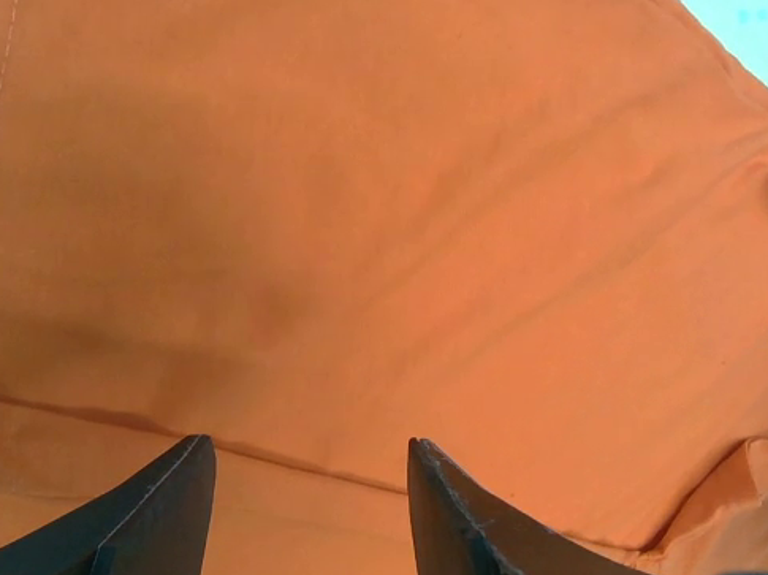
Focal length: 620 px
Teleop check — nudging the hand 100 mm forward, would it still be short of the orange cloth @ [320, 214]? no
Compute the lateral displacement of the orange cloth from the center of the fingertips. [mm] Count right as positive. 2
